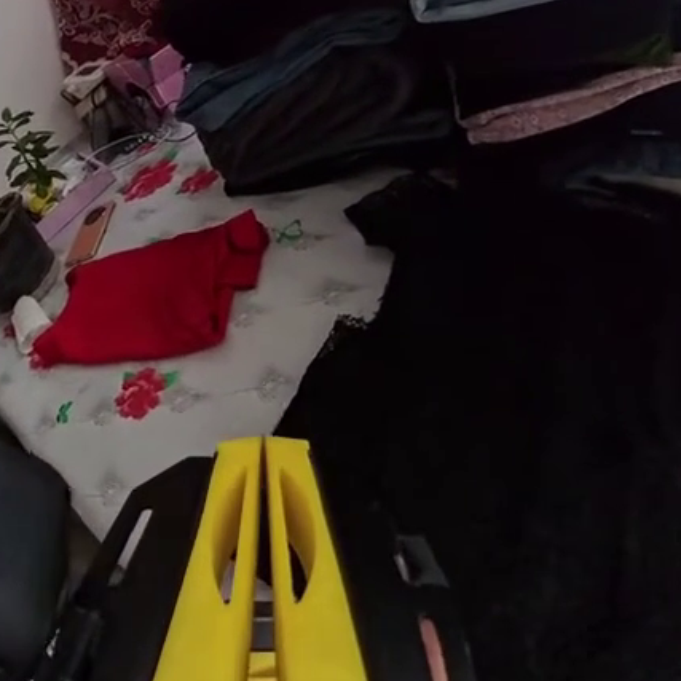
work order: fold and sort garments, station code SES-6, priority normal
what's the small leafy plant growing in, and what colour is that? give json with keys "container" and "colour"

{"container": "pot", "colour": "black"}

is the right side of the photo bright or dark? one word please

dark

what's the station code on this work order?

SES-6

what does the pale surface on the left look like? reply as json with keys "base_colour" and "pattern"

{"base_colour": "white", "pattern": "floral"}

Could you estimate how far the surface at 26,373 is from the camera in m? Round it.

0.60

